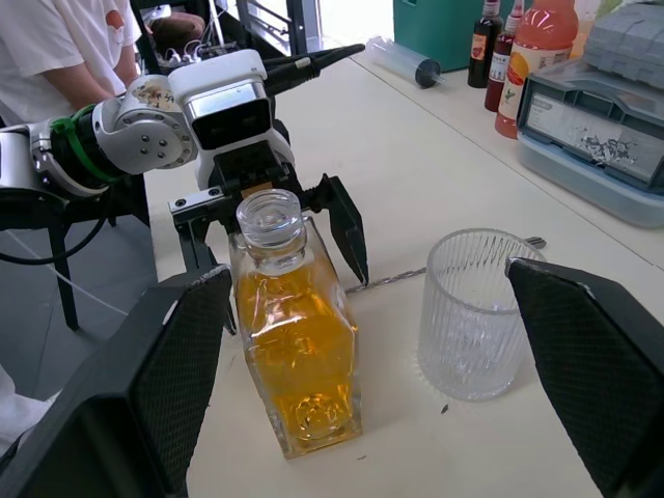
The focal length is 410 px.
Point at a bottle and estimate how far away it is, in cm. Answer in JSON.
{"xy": [298, 331], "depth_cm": 17.9}
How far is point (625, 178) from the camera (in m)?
0.37
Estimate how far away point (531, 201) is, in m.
0.41
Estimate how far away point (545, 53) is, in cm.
44.2
